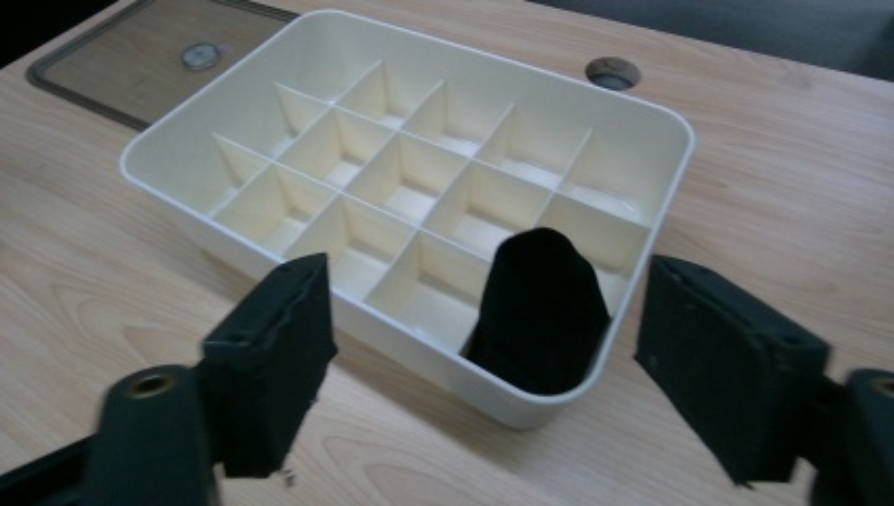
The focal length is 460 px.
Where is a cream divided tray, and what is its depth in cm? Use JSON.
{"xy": [355, 184], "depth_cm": 29.5}
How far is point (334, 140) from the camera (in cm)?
34.8
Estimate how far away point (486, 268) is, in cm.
25.3
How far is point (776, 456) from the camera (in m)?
0.065
